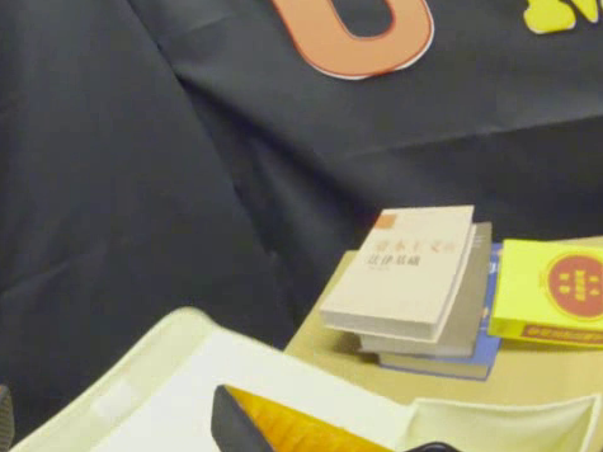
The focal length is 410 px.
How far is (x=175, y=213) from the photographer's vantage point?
0.858 m

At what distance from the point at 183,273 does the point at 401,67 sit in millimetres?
675

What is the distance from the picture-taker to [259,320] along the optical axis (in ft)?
3.368

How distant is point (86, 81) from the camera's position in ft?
2.343

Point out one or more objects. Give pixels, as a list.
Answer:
- yellow carton (568,292)
- wooden table (568,375)

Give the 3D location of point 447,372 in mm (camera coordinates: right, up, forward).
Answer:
(223, -216, 498)

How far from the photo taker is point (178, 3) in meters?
0.757

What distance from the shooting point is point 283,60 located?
0.784m

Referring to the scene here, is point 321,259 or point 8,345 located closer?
point 8,345

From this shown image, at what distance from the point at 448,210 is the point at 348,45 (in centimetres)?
38.6

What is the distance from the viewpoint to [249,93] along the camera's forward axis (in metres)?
0.833

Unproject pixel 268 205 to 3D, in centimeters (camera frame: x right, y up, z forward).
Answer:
(-7.9, 5.7, 98.6)

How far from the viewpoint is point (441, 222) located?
643 mm

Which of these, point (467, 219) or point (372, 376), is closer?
point (372, 376)

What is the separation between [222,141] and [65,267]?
1.598 ft

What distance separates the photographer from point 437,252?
22.81 inches

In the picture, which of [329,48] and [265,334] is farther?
[265,334]

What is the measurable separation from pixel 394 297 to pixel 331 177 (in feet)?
1.396
